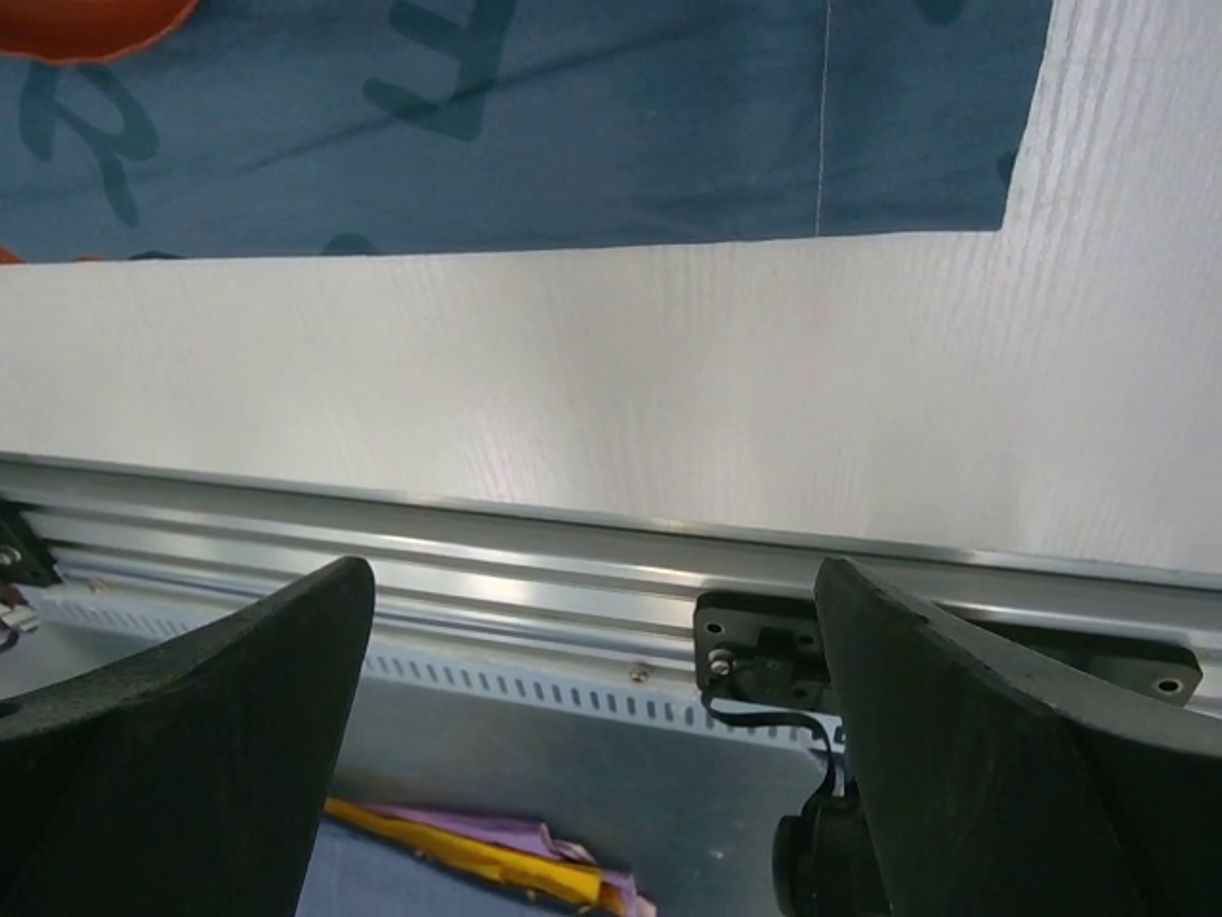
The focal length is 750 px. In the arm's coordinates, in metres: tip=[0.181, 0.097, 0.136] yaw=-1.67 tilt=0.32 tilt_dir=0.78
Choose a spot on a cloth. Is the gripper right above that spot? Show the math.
Cloth: pixel (287, 125)
Going straight down, the gripper lands at: (693, 292)
Offset right in the picture ≈ -0.134 m
Offset up in the picture ≈ 0.044 m
Picture right, in the arm's axes = (cos(yaw), sin(yaw)) = (cos(-1.67), sin(-1.67)) = (-0.099, -0.995)
Picture up, in the arm's axes = (-sin(yaw), cos(yaw)) = (0.995, -0.099)
Move = offset right × picture right + offset up × picture up = -0.134 × (-0.099, -0.995) + 0.044 × (0.995, -0.099) = (0.057, 0.129) m
New position = tip + move = (0.181, 0.097) + (0.057, 0.129) = (0.238, 0.226) m
Distance to move = √(0.057² + 0.129²) = 0.141 m
Lined up (within 0.02 m)? 0.141 ≥ 0.02, so no
